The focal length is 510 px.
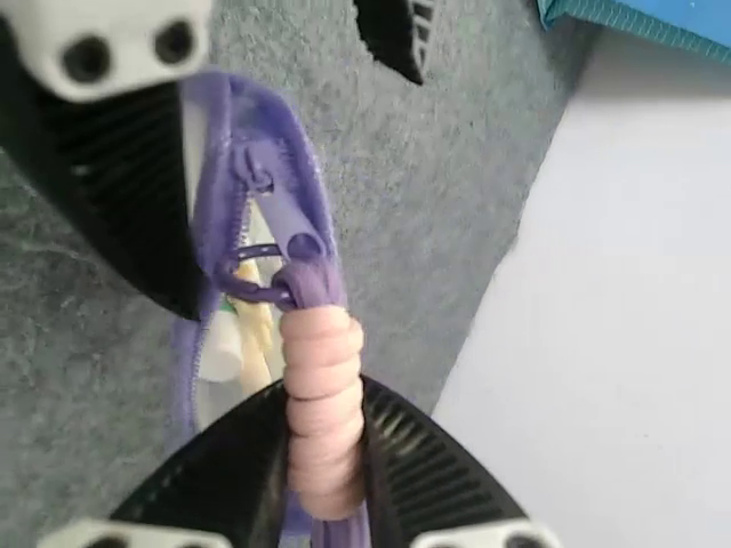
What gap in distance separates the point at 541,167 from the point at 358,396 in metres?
0.48

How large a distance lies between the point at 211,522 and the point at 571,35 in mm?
549

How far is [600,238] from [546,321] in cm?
9.0

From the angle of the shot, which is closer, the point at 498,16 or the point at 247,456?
the point at 247,456

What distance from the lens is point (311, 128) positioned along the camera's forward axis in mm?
341

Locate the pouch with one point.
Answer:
(287, 142)

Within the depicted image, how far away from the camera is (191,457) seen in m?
0.09

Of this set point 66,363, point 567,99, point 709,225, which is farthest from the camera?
point 567,99

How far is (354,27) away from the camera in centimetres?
34.2

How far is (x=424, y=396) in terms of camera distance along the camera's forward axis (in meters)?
0.51

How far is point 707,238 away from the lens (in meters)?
0.42

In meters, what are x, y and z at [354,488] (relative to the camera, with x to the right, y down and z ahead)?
(-0.004, 0.042, 0.102)

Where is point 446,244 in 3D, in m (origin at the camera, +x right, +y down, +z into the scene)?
(0.063, -0.027, 0.466)

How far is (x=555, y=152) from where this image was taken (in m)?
0.53

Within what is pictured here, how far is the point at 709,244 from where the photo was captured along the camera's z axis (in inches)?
16.35

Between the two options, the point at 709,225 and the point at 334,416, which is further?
the point at 709,225

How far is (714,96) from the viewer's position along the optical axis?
1.456 feet

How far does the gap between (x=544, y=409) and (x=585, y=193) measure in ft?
0.68
